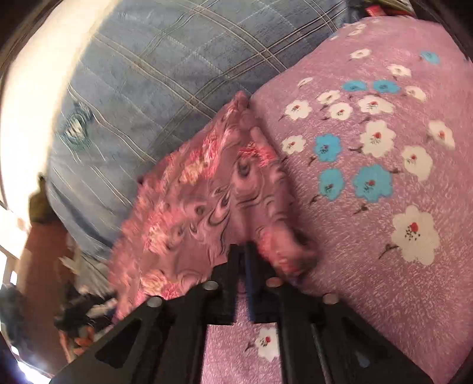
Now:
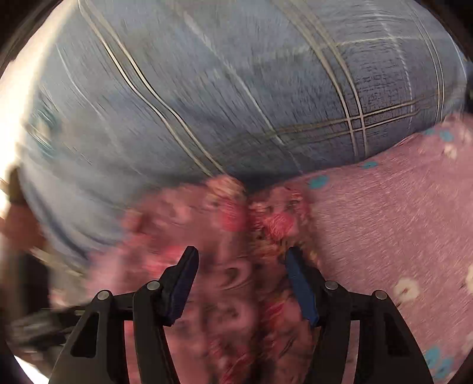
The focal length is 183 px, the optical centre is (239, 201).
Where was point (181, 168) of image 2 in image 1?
[182, 112]
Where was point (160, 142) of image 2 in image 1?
[168, 99]
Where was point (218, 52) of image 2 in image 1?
[186, 47]
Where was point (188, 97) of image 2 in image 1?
[178, 71]
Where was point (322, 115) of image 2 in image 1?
[243, 56]
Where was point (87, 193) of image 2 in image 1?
[118, 160]
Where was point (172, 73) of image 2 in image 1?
[168, 62]
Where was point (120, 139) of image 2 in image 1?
[143, 106]
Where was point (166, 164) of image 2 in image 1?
[172, 113]
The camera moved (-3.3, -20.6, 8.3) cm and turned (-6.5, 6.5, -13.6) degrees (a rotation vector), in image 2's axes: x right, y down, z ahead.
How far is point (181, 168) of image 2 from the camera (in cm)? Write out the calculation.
Same point in image 1: (182, 112)
Lens distortion: too large to triangulate
Depth ~ 21.5 cm
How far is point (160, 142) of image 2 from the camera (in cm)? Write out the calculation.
Same point in image 1: (168, 99)
Lens distortion: too large to triangulate
Depth ~ 18.7 cm
